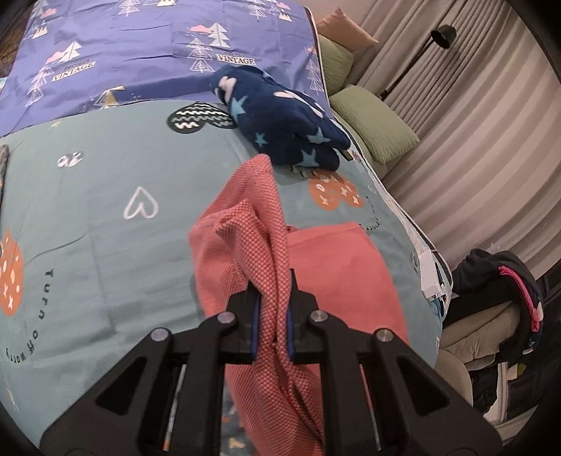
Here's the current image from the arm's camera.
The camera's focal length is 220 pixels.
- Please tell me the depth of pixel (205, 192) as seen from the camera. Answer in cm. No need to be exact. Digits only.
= 26
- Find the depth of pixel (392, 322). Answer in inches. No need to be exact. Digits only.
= 9
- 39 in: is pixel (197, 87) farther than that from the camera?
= no
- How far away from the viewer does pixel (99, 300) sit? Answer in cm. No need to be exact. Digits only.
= 14
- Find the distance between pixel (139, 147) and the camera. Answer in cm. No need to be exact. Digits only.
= 25
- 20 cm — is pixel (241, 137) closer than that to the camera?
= no
